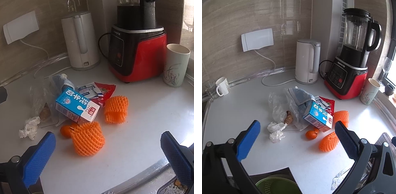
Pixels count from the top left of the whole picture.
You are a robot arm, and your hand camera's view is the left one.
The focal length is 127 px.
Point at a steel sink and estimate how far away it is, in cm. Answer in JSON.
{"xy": [149, 191], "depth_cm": 20.4}
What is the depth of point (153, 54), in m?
0.400
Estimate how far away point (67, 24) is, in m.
0.423
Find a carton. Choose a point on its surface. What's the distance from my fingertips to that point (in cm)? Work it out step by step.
Where the fingertips would meet: pixel (108, 132), depth ≈ 12.9 cm
Carton: pixel (77, 107), depth ≈ 31.4 cm
Forward = object depth - fingertip depth = 31.4 - 12.9 = 18.5 cm
Right of the fingertips ≈ -7.7 cm
Down from the fingertips ≈ -0.9 cm
Distance = √(forward² + right² + down²) = √(18.5² + (-7.7)² + (-0.9)²) = 20.1 cm
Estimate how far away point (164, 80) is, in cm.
43.5
